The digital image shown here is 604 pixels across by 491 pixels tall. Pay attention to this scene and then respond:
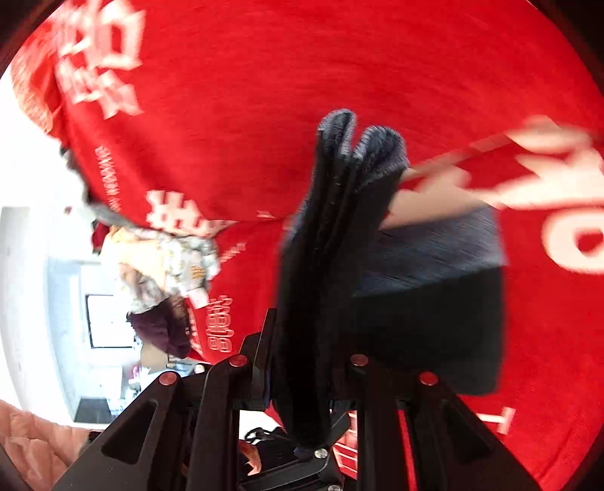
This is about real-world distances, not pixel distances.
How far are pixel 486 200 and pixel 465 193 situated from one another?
0.026 m

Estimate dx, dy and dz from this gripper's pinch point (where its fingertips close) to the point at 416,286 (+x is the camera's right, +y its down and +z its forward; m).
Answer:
(0.127, -0.006, 0.095)

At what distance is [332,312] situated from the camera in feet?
0.286

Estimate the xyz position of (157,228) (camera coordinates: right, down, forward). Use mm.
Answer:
(-475, -102, 700)

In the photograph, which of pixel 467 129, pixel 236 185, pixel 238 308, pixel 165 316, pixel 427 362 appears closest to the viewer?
pixel 467 129

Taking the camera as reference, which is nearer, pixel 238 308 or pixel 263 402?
pixel 263 402

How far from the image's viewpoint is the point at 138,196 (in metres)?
0.510

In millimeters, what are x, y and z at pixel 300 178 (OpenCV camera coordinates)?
(6, -109, 308)

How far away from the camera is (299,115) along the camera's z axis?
0.204 meters

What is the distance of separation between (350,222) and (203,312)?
2.769 feet

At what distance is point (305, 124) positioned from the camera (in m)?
0.214

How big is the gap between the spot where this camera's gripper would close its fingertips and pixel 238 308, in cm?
50.0

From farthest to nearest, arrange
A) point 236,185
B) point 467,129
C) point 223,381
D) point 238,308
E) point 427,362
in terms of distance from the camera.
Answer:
point 238,308
point 236,185
point 427,362
point 467,129
point 223,381

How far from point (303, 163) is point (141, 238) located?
760 millimetres

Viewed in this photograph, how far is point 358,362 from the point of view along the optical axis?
0.254 ft

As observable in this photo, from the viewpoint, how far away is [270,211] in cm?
43.6

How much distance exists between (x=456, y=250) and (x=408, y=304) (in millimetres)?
79

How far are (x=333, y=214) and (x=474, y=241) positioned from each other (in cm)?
19.1

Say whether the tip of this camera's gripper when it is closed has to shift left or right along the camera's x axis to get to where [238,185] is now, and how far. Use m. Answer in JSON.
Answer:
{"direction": "left", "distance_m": 0.091}

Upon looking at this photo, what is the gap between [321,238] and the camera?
0.261ft

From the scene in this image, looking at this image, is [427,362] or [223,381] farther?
[427,362]

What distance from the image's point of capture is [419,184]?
0.239 m

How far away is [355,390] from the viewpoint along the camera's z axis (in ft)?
0.230

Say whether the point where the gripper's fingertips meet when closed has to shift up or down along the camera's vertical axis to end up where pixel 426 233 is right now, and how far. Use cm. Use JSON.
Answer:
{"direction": "up", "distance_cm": 6.3}

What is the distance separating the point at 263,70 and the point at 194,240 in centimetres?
64.9

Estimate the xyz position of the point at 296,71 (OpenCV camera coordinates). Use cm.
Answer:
(0.1, -16.5, 15.8)
